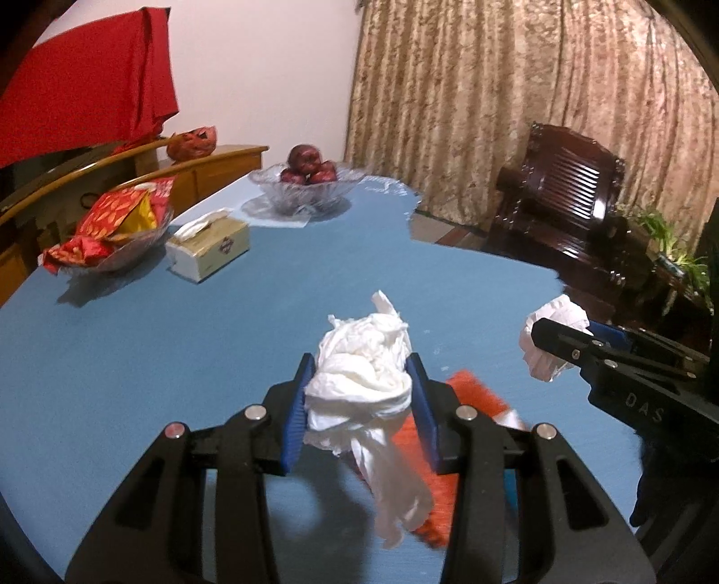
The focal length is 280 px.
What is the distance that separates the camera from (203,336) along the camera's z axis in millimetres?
277

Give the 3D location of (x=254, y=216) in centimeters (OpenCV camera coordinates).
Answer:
(-23.9, -17.7, 57.0)

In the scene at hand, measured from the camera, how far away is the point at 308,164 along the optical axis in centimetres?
54.1

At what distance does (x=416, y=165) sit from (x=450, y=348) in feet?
6.95

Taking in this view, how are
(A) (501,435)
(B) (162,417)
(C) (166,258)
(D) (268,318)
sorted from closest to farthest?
(A) (501,435)
(B) (162,417)
(D) (268,318)
(C) (166,258)

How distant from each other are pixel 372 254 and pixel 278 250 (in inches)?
6.17

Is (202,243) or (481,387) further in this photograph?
(202,243)

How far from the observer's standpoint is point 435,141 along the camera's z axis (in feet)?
6.17

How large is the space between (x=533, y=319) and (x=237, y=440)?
17.7 centimetres

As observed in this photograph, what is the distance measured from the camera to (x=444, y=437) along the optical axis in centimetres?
6.8

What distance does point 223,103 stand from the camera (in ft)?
3.87

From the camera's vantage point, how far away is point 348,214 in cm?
60.4

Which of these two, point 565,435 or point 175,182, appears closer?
point 565,435

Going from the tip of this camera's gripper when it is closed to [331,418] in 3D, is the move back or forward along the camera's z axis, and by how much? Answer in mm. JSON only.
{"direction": "back", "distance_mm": 37}

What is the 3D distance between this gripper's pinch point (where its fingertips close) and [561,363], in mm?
122

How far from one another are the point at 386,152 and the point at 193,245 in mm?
2185

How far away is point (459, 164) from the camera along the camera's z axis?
6.147ft

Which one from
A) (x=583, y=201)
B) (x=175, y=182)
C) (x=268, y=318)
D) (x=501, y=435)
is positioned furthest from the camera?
(x=583, y=201)

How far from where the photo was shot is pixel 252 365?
0.837ft

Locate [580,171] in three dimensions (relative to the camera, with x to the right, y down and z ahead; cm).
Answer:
(138.9, -78.5, 120.7)

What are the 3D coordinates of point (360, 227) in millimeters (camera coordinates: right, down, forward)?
(-2, -134, 540)

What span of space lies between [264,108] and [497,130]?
163.7cm

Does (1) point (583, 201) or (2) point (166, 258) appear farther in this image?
(1) point (583, 201)

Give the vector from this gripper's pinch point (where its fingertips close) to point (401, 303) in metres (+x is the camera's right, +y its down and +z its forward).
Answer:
(0.052, -0.024, 0.222)

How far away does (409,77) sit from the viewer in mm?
1683

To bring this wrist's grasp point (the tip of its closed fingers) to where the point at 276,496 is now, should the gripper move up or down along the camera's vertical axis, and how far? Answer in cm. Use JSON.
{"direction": "down", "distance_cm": 11.3}

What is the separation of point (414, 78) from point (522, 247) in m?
1.63
